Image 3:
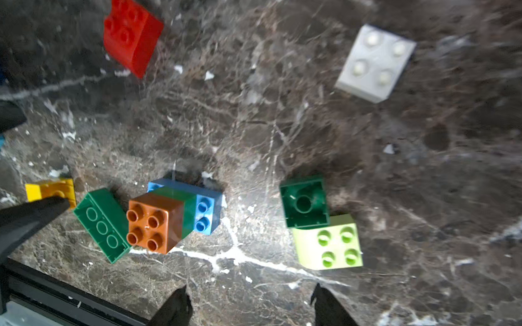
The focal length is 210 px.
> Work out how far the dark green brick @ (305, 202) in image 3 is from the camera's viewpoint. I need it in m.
0.155m
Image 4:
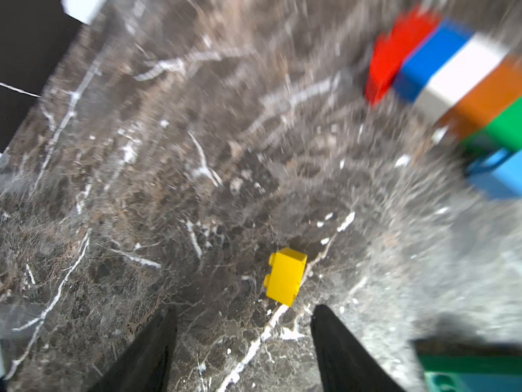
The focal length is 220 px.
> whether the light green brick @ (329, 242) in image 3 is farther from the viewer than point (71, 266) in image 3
no
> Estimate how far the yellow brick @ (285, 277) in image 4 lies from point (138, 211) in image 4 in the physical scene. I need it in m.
0.195m
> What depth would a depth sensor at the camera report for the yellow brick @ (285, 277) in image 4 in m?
0.164m
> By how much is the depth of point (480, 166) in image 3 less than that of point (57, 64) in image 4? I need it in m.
0.209m
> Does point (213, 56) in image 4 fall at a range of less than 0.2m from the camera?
no
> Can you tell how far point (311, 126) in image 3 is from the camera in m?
0.167m
